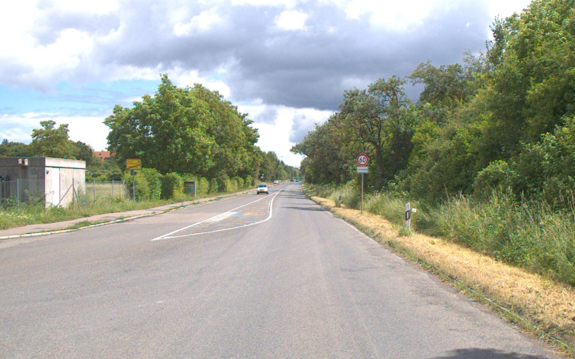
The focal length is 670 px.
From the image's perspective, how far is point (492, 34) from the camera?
990 inches

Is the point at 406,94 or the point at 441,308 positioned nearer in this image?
the point at 441,308

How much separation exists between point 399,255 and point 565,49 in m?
9.85

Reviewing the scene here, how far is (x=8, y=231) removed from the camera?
23047 millimetres

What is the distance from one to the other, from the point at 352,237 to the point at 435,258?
7273mm

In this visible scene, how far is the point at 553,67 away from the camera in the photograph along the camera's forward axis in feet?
70.6

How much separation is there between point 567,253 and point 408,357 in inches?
276

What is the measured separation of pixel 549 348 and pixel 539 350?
16 centimetres

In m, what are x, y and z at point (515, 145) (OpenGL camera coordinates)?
(7.54, 1.06, -21.92)

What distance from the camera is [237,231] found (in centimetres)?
2246

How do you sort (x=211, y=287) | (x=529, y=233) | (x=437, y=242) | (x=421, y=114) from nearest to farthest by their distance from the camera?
(x=211, y=287), (x=529, y=233), (x=437, y=242), (x=421, y=114)

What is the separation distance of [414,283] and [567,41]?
597 inches

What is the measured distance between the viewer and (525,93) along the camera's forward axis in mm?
21982

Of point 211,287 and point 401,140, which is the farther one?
point 401,140

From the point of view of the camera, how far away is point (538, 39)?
22.3 m

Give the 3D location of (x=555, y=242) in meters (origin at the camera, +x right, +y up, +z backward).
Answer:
(4.94, -1.11, -12.17)

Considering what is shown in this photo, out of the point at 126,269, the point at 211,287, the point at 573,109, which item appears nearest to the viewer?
the point at 211,287

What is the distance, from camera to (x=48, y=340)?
6.84 meters

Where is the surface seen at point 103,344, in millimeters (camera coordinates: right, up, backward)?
(-1785, -1525, -6635)

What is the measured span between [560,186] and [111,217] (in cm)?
2270

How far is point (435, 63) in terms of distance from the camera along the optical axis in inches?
1918

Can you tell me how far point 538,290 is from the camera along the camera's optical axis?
9.16 m

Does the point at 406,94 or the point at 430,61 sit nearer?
the point at 406,94
